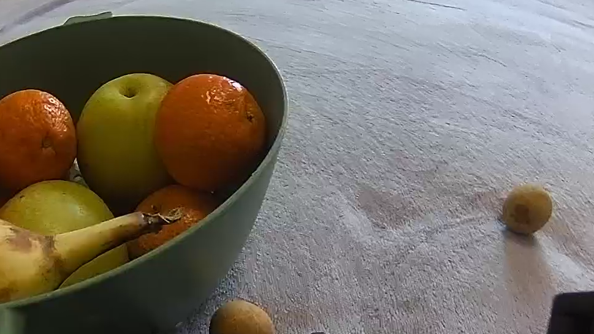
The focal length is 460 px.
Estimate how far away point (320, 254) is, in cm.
21.0
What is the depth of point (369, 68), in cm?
35.6
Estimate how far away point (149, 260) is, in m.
0.112
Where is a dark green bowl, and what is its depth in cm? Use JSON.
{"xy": [94, 322], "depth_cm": 11.8}
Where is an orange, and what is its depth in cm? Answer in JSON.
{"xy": [209, 129], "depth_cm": 17.1}
